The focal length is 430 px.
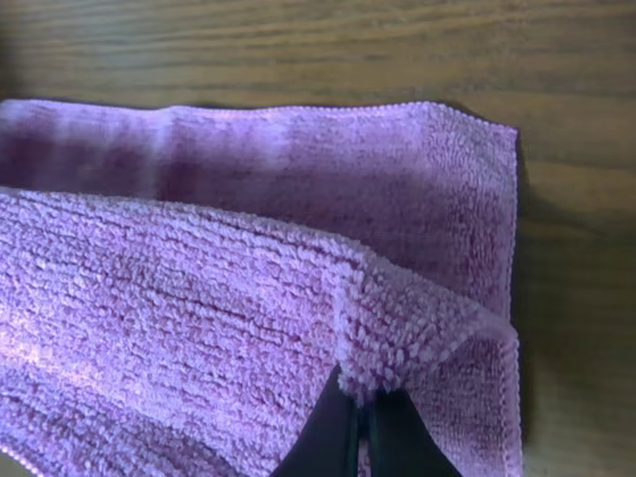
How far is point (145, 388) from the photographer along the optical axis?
0.506 ft

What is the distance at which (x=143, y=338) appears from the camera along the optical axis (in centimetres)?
15.0

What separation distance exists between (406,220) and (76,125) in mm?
184

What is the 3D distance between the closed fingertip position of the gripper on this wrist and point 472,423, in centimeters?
4.8

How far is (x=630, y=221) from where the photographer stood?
12.5cm

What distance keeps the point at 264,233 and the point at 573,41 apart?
0.408 ft

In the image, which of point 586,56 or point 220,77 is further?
point 220,77

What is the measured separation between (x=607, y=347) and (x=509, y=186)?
5.9 centimetres

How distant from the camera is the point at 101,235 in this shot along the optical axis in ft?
0.525

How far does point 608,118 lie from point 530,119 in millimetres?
24

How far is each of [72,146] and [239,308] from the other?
15.8cm

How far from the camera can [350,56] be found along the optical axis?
0.575 feet

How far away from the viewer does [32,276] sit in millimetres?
168

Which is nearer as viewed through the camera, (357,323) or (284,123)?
(357,323)

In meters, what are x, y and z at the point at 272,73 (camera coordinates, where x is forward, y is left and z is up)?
(0.189, 0.019, 0.072)

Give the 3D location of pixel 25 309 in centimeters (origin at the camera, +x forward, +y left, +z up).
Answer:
(17.1, 10.9, -2.7)

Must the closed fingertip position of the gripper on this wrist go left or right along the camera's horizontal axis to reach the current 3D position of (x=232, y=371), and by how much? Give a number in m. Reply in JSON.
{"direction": "left", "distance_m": 0.035}

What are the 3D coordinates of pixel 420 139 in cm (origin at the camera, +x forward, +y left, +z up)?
(15.4, -3.8, 3.6)

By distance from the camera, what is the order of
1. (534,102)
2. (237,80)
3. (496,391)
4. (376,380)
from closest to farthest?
1. (376,380)
2. (496,391)
3. (534,102)
4. (237,80)

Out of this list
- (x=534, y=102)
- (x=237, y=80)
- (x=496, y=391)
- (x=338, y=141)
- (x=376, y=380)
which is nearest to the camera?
(x=376, y=380)

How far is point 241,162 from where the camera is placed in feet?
0.613

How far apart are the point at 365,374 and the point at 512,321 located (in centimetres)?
7.6

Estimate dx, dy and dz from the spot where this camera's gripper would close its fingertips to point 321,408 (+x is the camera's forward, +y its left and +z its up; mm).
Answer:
(-20, 8, 5)

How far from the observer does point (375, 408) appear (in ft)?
0.237

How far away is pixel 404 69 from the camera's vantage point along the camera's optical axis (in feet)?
0.540

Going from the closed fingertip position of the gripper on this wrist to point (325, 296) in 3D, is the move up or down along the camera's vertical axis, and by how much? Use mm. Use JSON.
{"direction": "up", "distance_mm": 19}
